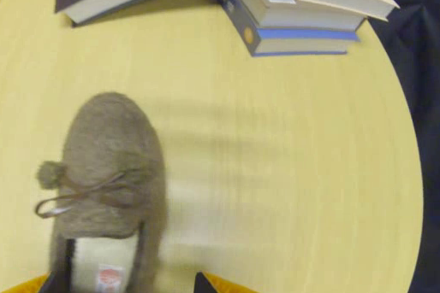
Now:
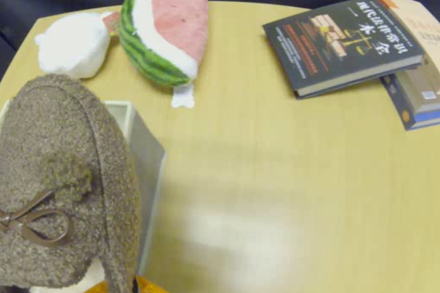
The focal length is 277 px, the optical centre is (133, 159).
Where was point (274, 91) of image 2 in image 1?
[50, 24]
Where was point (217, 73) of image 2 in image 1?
out of view
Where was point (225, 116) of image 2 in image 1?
out of view
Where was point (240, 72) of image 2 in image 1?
[18, 12]
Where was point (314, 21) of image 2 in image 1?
out of view
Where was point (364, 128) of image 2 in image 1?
[170, 52]
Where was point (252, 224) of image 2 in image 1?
out of view
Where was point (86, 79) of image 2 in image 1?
out of view
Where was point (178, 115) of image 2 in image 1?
out of view
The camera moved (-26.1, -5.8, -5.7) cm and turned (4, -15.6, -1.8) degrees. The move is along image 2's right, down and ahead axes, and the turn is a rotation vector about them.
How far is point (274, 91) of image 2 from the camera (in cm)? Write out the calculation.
Same point in image 1: (50, 24)
Lens distortion: too large to triangulate
Depth by eye ≈ 41.3 cm
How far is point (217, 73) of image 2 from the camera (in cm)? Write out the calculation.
Same point in image 1: out of view, so can't triangulate
Depth by eye ≈ 45.8 cm
